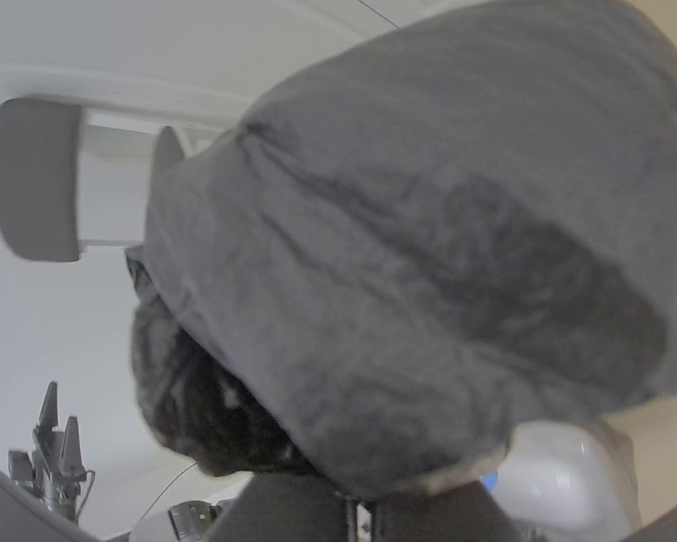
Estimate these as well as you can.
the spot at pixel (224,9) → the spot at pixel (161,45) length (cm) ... 12.8
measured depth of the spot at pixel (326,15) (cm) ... 34.8
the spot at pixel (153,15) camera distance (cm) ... 27.3
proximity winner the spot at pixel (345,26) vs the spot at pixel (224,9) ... spot at pixel (224,9)
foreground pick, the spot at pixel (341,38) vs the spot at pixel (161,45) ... spot at pixel (161,45)
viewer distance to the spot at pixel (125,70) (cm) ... 37.0
